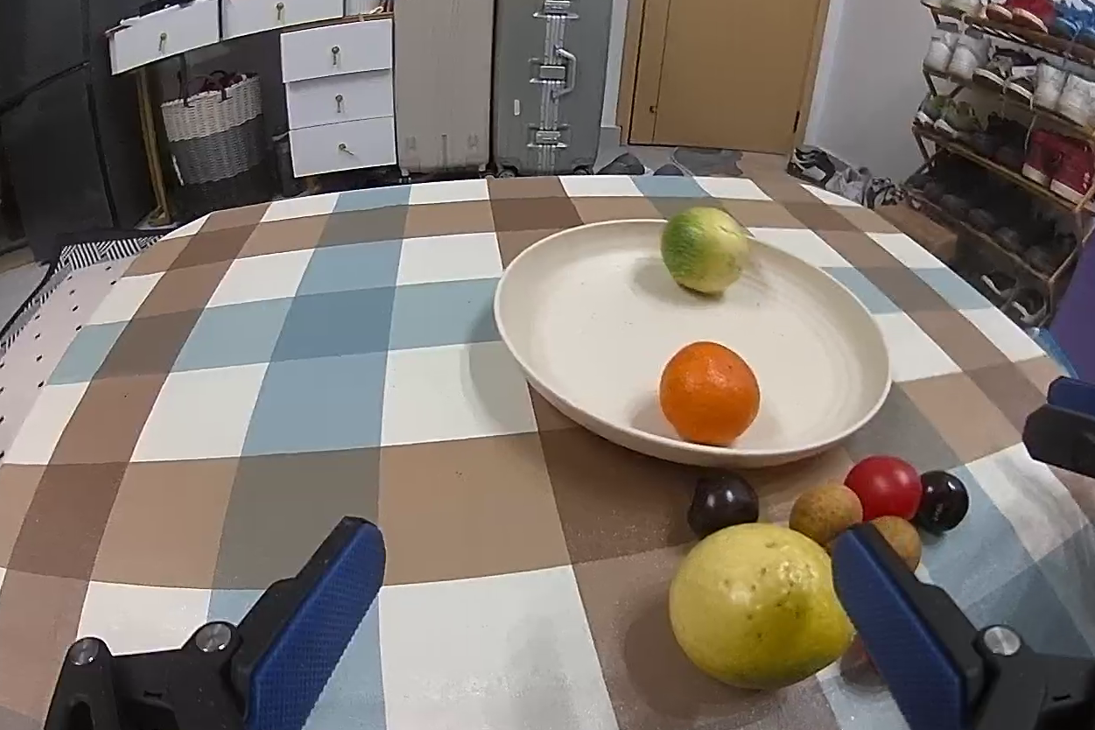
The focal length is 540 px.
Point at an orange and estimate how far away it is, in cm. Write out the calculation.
Position in the image: (707, 389)
Opposite edges: (672, 357), (744, 430)
Apparent span = sqrt((744 - 672)^2 + (430 - 357)^2) = 103 px
True span ≈ 4.0 cm
Depth = focal length * true span / apparent span = 540 * 4.0 / 103 = 21.0 cm
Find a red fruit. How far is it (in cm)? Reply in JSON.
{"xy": [887, 484], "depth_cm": 17.8}
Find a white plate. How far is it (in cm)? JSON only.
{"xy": [590, 310], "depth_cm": 28.8}
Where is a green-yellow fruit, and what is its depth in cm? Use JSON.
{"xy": [755, 611], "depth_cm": 11.9}
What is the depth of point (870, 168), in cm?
201.2
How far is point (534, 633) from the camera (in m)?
0.152
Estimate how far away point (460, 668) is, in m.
0.139
